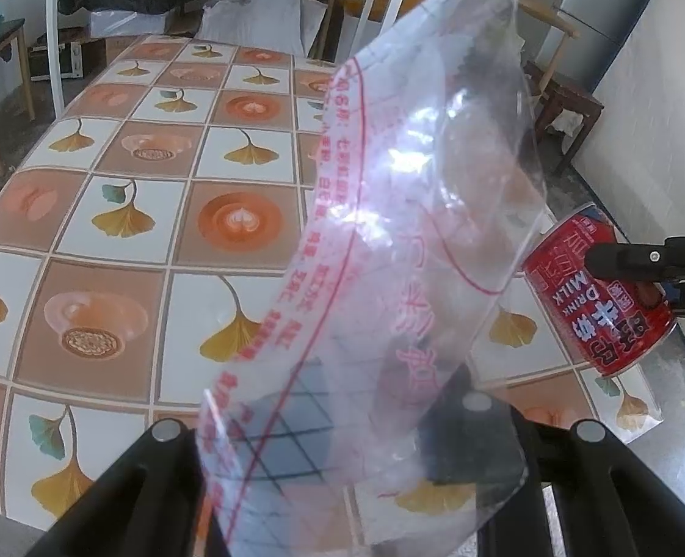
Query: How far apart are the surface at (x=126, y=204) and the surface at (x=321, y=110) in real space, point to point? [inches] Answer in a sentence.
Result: The distance from the surface at (x=126, y=204) to the surface at (x=321, y=110) is 10.7 in.
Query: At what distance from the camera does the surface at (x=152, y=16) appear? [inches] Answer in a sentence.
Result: The z-distance from the camera to the surface at (x=152, y=16) is 34.6 in.
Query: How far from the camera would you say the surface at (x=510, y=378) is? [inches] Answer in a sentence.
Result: The image puts the surface at (x=510, y=378) at a depth of 9.3 in.
